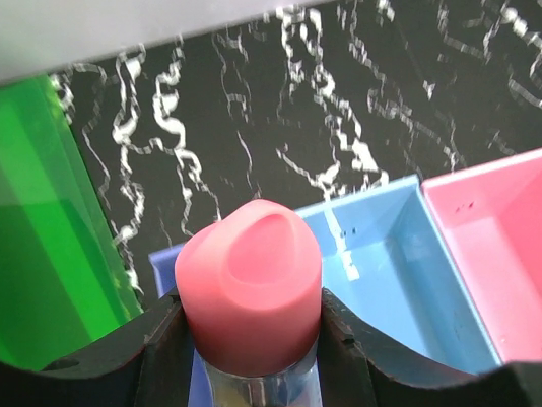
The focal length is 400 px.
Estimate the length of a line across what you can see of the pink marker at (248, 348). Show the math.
True size ≈ 3.7 cm
Endpoints: (204, 361), (318, 330)
Size in the image = √((318 − 204)² + (361 − 330)²) = 118 px
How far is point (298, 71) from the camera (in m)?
0.35
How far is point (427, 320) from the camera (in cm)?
25.0
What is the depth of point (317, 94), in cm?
33.5
